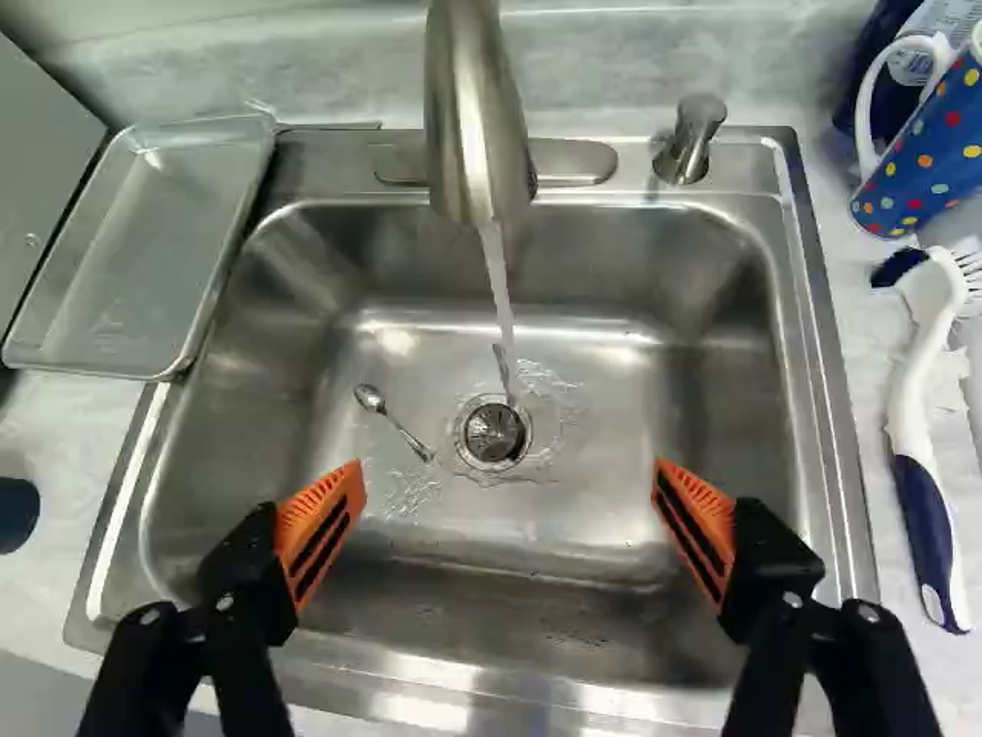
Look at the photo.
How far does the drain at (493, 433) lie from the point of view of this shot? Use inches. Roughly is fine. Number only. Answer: 21
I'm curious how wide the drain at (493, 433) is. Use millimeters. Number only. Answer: 107
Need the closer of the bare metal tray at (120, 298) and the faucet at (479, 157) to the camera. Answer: faucet
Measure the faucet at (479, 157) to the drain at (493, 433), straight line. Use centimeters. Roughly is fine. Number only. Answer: 41
